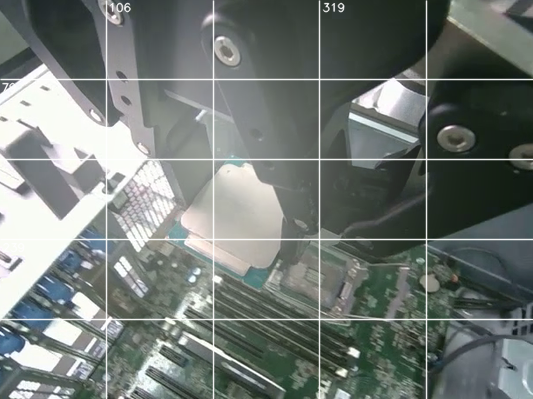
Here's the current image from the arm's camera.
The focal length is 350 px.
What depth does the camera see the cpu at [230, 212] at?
144 mm
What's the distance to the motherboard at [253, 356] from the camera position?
327 mm
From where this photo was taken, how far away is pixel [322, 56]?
64 mm
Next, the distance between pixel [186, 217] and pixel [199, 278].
241 mm
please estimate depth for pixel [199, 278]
366 mm
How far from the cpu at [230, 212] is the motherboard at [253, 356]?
234 mm
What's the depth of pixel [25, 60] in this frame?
1821 mm
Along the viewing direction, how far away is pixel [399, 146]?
299 mm
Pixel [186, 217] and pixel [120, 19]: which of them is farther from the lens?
pixel [186, 217]
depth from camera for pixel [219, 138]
358 mm
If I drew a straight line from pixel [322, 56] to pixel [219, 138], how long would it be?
302 mm
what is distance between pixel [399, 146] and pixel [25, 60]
2187 mm
